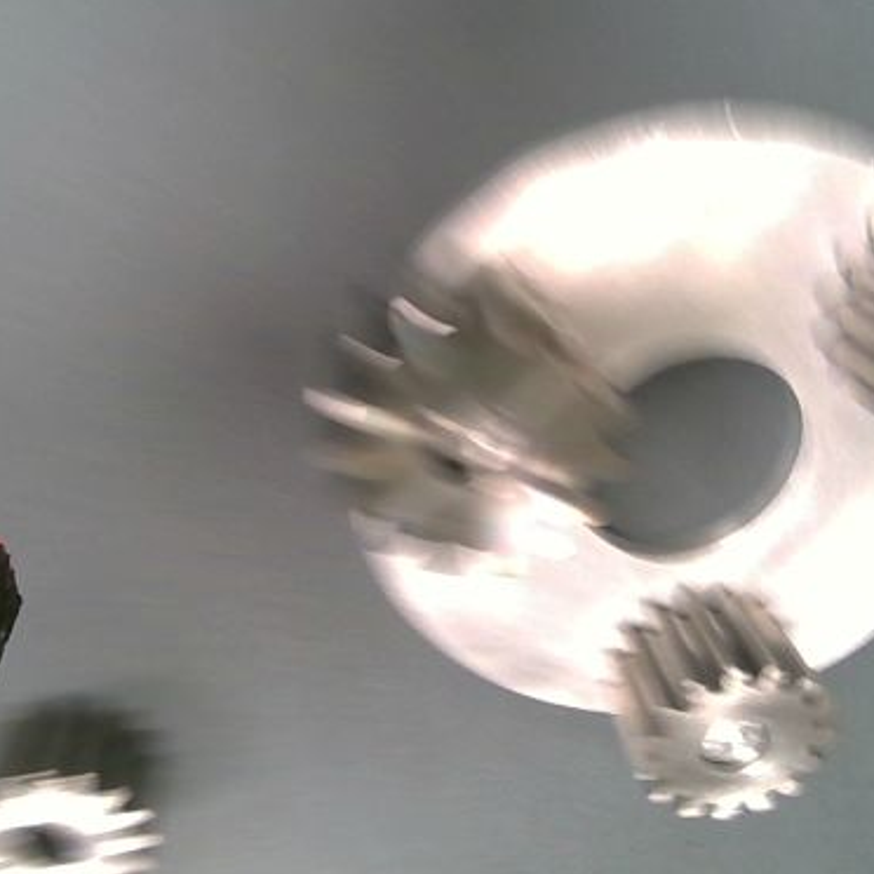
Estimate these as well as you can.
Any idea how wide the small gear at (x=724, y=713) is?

4.0 cm

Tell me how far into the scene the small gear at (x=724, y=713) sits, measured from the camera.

18.7 cm

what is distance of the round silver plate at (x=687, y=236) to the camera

17.1 cm

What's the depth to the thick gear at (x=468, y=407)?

14.9 cm

